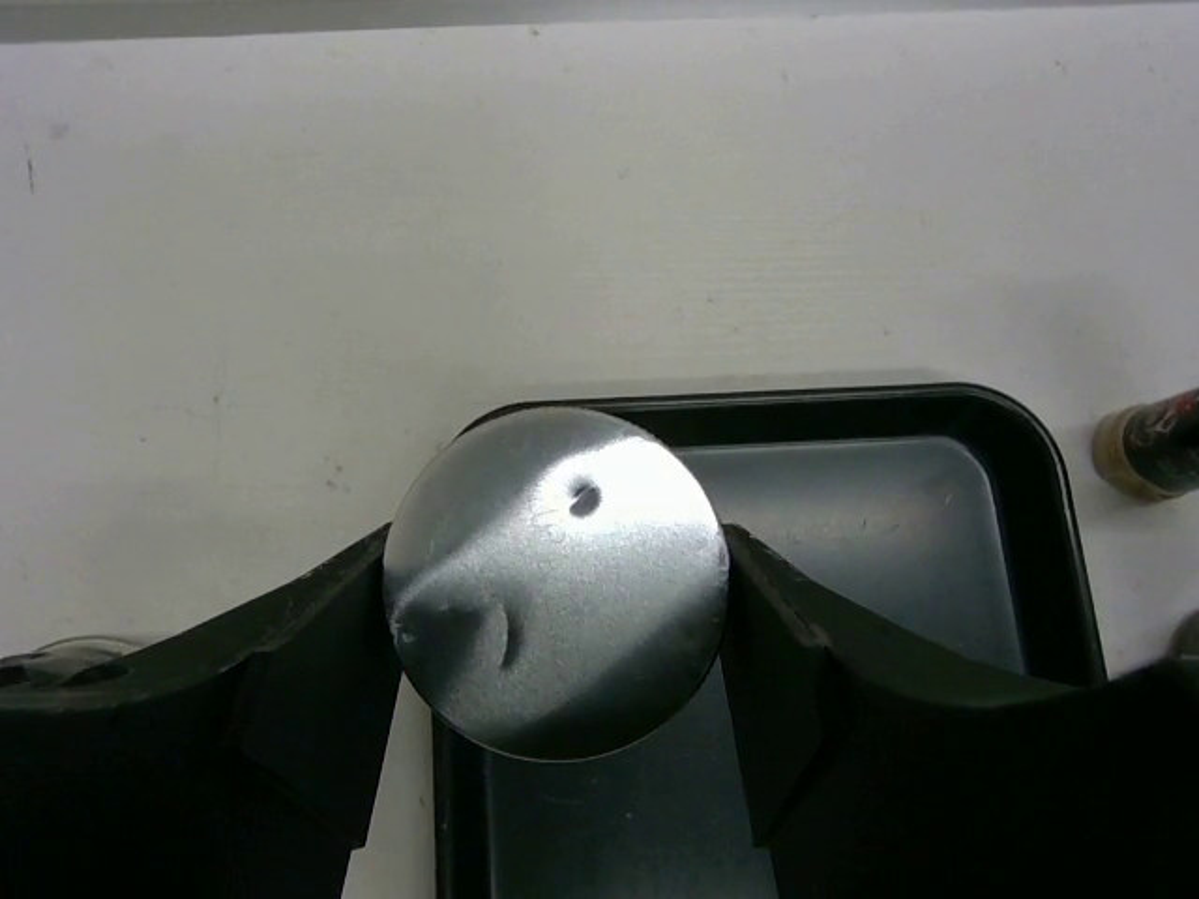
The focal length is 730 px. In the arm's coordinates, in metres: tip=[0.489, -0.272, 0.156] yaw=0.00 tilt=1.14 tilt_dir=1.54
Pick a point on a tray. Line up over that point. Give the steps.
Tray: pixel (918, 497)
Where the gripper would land: (562, 540)
Gap right in the picture ≈ 0.149 m
Gap up in the picture ≈ 0.038 m
Picture right, in the arm's axes = (cos(yaw), sin(yaw)) = (cos(0.00), sin(0.00)) = (1.000, 0.000)
Picture up, in the arm's axes = (-sin(yaw), cos(yaw)) = (0.000, 1.000)
Move = gap right × picture right + gap up × picture up = 0.149 × (1.000, 0.000) + 0.038 × (0.000, 1.000) = (0.149, 0.038) m
Target = tip + move = (0.489, -0.272) + (0.149, 0.038) = (0.638, -0.234) m
Distance to move = √(0.149² + 0.038²) = 0.154 m
Lined up before moving (within 0.02 m)? 0.154 ≥ 0.02, so no
